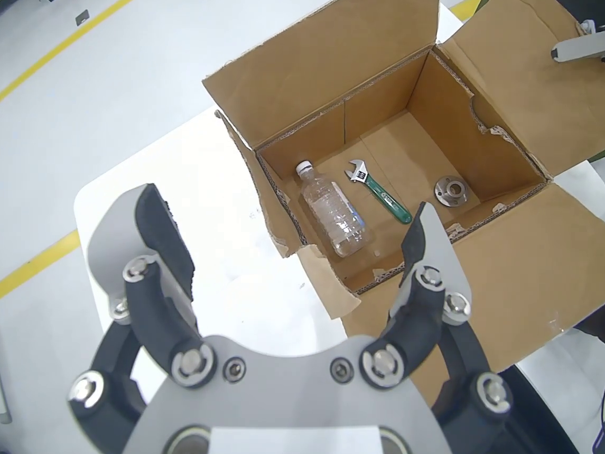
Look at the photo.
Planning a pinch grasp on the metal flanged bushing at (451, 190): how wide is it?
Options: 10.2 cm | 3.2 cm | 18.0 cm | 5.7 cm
5.7 cm
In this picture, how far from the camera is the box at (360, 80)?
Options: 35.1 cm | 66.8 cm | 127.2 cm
35.1 cm
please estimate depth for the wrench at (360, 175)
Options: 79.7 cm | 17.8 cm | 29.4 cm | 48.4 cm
48.4 cm
